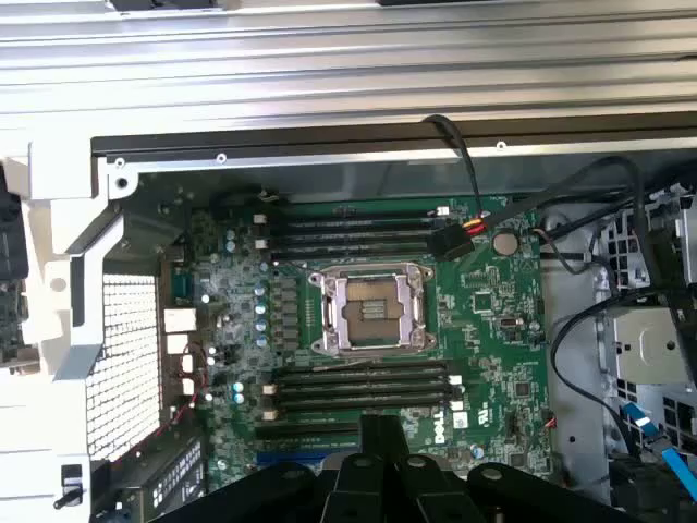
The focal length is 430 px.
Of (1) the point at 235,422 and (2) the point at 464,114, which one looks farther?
(2) the point at 464,114

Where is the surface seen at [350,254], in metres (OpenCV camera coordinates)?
(0.002, -0.010, 0.359)

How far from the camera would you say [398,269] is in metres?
0.358

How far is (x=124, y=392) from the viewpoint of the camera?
26.7cm

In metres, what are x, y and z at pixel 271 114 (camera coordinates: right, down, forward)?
(-0.068, -0.136, 0.383)

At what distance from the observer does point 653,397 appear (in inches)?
12.69

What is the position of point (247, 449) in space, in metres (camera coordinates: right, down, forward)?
(-0.083, 0.152, 0.353)

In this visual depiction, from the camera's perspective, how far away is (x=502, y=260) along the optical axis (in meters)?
0.360

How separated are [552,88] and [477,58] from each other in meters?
0.073

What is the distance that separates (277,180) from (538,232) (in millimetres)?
222

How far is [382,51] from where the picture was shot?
38.6 cm

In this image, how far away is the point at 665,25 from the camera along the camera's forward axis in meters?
0.385

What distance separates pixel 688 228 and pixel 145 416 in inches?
15.41

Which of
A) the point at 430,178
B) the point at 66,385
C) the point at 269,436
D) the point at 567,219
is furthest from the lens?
the point at 567,219

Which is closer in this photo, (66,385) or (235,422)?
(66,385)

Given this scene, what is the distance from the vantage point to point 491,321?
0.358 metres

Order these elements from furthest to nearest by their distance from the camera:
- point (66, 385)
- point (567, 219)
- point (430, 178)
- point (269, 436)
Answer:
point (567, 219), point (269, 436), point (430, 178), point (66, 385)

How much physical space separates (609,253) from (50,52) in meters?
0.525

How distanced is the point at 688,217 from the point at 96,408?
1.245 ft

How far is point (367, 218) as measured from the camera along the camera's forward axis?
0.359 m

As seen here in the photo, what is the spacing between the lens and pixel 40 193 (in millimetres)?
209

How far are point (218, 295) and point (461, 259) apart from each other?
0.206 metres
